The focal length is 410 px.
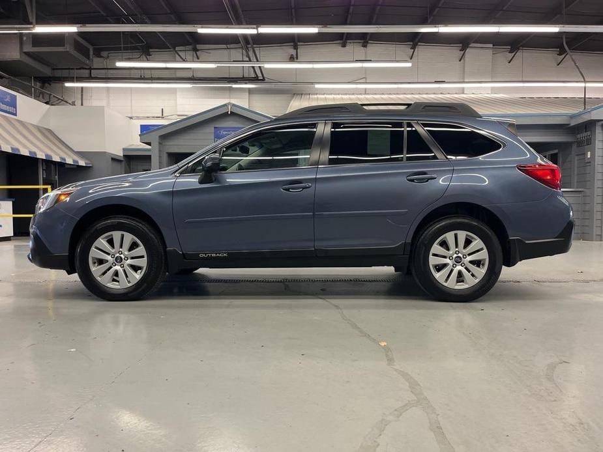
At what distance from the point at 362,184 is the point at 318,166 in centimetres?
47

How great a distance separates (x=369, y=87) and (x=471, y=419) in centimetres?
1821

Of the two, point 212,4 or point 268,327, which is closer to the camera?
point 268,327

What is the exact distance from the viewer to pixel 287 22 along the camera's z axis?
1684cm

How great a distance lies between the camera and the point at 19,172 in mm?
14641

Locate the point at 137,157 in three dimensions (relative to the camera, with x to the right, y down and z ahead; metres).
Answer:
(-7.78, -3.26, 19.39)

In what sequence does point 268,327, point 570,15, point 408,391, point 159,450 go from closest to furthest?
point 159,450 < point 408,391 < point 268,327 < point 570,15

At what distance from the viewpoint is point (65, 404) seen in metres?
2.15

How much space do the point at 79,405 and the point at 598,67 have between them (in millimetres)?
25470

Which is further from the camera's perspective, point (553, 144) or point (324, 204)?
point (553, 144)

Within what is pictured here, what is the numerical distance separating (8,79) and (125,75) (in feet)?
19.3

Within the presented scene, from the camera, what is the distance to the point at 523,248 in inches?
155

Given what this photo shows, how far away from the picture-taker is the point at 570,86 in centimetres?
1881

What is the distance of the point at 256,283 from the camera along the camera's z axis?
511cm

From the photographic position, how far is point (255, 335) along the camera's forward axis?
3170 mm

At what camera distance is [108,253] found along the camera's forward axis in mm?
4023

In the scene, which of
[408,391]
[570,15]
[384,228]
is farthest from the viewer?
[570,15]

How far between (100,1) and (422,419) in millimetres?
17645

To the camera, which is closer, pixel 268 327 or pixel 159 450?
pixel 159 450

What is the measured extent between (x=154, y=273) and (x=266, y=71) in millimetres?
18513

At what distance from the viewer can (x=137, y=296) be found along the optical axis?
13.4ft

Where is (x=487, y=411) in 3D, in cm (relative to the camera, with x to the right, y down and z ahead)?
(93, 93, 206)

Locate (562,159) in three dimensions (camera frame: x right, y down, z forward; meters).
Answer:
(7.98, -2.04, 12.50)
